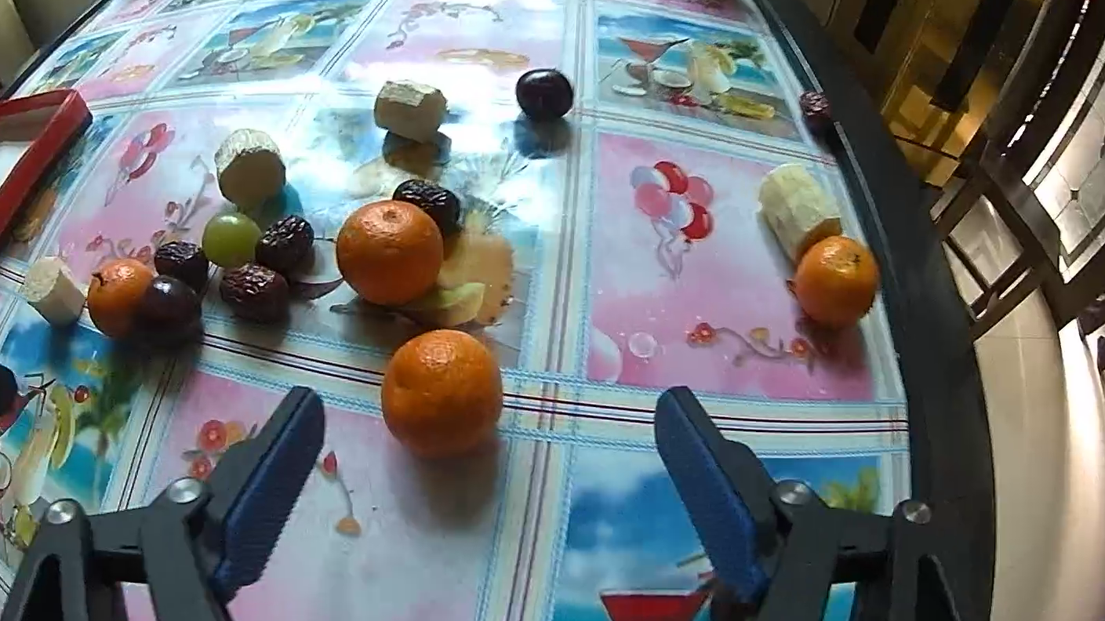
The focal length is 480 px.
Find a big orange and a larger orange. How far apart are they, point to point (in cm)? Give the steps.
Big orange: pixel (838, 275), depth ≈ 14.7 cm
Larger orange: pixel (442, 381), depth ≈ 12.5 cm
Offset across the image ≈ 14.7 cm
Depth offset = 14.7 − 12.5 = 2.2 cm
Distance = √(offset across the image² + depth offset²) = √(14.7² + 2.2²) = 14.9 cm
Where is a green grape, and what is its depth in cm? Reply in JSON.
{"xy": [228, 240], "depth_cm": 17.3}
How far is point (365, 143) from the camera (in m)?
0.23
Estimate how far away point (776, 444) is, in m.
0.14
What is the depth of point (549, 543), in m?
0.13
